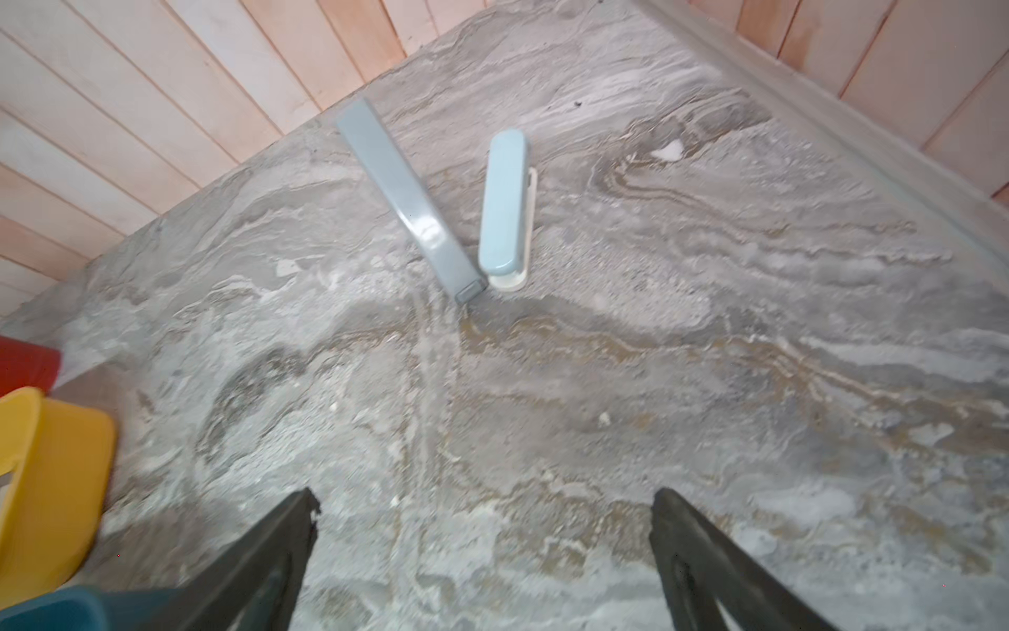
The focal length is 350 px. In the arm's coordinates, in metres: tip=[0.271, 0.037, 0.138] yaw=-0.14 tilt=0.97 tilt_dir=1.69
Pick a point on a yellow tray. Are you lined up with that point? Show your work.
Yellow tray: at (75, 467)
Spot straight below the gripper: (568, 506)
Gap right in the picture ≈ -0.402 m
Gap up in the picture ≈ 0.023 m
Picture right, in the arm's axes = (cos(yaw), sin(yaw)) = (cos(-0.14), sin(-0.14)) = (0.990, -0.140)
Picture up, in the arm's axes = (-sin(yaw), cos(yaw)) = (0.140, 0.990)
Move = gap right * picture right + gap up * picture up = -0.402 * (0.990, -0.140) + 0.023 * (0.140, 0.990) = (-0.395, 0.079) m
Target = tip + move = (0.271, 0.037) + (-0.395, 0.079) = (-0.124, 0.116) m
Distance to move = sqrt((-0.395)^2 + 0.079^2) = 0.403 m
Lined up (within 0.02 m)? 0.403 >= 0.02, so no
